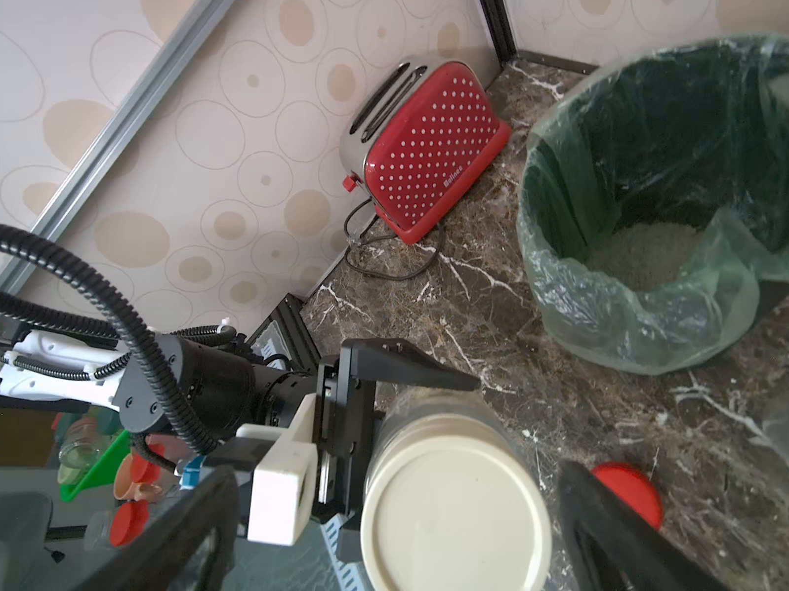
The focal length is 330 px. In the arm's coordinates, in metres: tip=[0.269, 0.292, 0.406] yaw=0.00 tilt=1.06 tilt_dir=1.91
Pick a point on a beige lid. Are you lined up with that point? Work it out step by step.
Beige lid: pixel (456, 522)
Spot straight below the gripper: (472, 485)
Gap right in the picture ≈ -0.010 m
Gap up in the picture ≈ -0.013 m
Picture right, in the arm's axes = (cos(yaw), sin(yaw)) = (cos(0.00), sin(0.00)) = (1.000, 0.000)
Picture up, in the arm's axes = (-sin(yaw), cos(yaw)) = (0.000, 1.000)
Move = gap right × picture right + gap up × picture up = -0.010 × (1.000, 0.000) + (-0.013) × (0.000, 1.000) = (-0.010, -0.013) m
New position = tip + move = (0.269, 0.292) + (-0.010, -0.013) = (0.259, 0.279) m
Length of the move = √((-0.010)² + (-0.013)²) = 0.016 m
Lined up (within 0.02 m)? 0.016 < 0.02, so yes
